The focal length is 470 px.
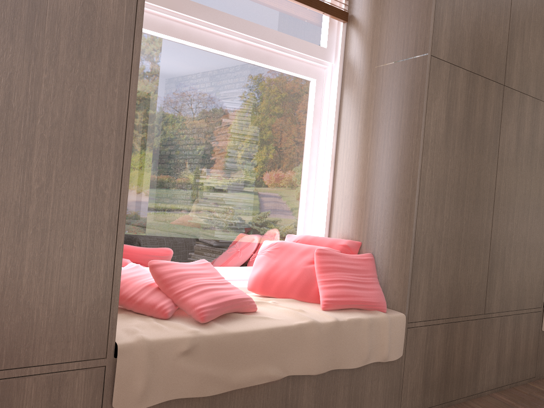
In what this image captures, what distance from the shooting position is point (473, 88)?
8.30 ft

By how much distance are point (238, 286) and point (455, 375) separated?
1.28 meters

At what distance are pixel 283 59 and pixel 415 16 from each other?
73 cm

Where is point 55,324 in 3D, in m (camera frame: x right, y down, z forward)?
(-0.63, 0.35, 1.38)

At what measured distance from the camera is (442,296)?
8.08 feet

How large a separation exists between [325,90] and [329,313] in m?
1.37

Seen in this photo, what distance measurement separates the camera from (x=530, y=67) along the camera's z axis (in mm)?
2860

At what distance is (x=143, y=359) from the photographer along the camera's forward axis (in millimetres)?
1512

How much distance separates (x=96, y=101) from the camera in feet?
4.64

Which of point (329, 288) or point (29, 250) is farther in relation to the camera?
point (329, 288)

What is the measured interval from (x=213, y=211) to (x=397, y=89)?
1146mm

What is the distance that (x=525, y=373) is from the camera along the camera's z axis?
301 cm

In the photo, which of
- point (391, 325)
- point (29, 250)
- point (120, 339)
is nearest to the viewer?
point (29, 250)

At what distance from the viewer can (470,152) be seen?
2.54m

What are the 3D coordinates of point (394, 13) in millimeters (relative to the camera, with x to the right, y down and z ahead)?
(649, -1009, 2488)

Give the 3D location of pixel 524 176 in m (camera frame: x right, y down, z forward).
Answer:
(1.54, -0.17, 2.88)

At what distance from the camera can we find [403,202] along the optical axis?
92.6 inches

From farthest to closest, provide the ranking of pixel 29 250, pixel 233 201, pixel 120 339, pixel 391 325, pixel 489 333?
pixel 489 333, pixel 233 201, pixel 391 325, pixel 120 339, pixel 29 250

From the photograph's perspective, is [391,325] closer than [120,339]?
No

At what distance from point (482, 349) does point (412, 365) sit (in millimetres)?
621

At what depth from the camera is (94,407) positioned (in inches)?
57.3

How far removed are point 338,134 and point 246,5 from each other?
88 cm

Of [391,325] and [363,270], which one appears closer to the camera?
[391,325]
